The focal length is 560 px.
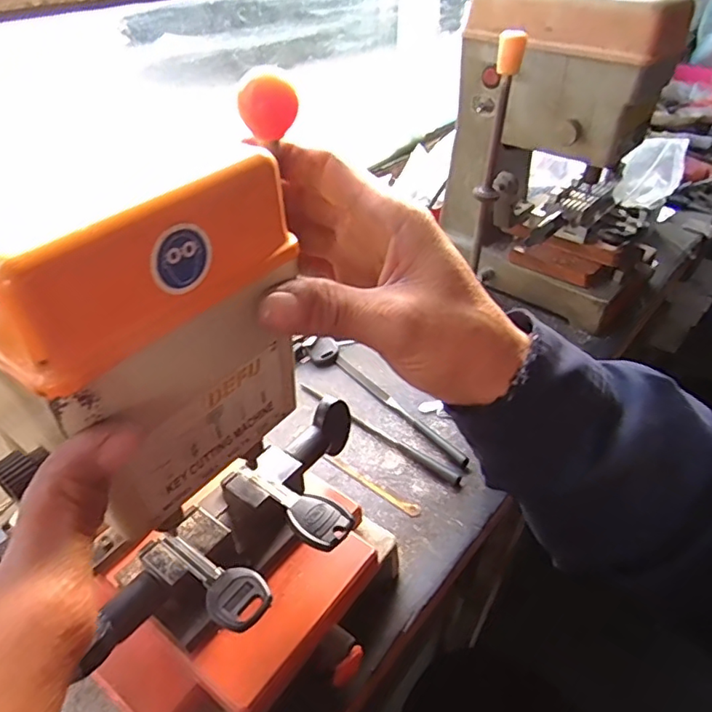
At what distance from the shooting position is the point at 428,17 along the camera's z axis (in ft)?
2.204

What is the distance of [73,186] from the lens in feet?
2.105

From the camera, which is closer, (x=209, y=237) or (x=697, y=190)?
(x=209, y=237)

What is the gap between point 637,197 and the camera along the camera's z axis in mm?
667

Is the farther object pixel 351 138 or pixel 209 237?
pixel 351 138

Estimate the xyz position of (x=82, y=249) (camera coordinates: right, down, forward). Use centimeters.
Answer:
(-7.8, -3.0, 16.3)

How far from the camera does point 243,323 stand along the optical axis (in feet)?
0.758

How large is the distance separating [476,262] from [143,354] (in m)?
0.466

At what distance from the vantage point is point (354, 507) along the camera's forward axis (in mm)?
358

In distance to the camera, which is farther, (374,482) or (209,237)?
(374,482)

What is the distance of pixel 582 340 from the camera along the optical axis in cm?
56.3

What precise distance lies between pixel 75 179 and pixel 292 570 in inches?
21.03

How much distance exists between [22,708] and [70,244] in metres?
0.120

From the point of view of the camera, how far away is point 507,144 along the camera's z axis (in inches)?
21.55

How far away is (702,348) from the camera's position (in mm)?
1297

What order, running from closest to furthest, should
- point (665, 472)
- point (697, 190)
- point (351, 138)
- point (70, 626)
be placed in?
point (70, 626)
point (665, 472)
point (697, 190)
point (351, 138)

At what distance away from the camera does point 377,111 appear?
81.5 centimetres

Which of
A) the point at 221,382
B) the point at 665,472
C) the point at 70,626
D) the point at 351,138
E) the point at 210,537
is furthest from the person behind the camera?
the point at 351,138

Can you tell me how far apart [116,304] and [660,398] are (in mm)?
246

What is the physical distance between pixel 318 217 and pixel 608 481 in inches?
7.48

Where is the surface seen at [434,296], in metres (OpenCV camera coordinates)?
(0.033, -0.025, 0.236)

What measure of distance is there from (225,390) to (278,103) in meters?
0.122

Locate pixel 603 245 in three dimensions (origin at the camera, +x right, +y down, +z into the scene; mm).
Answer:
(239, -107, 542)
